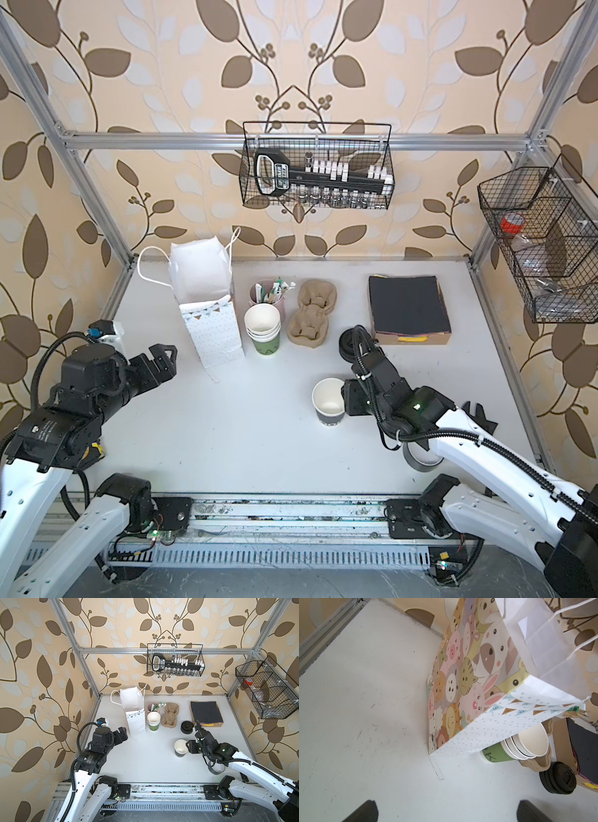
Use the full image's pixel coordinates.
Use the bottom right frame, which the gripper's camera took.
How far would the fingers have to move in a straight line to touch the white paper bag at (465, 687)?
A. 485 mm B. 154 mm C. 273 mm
B.
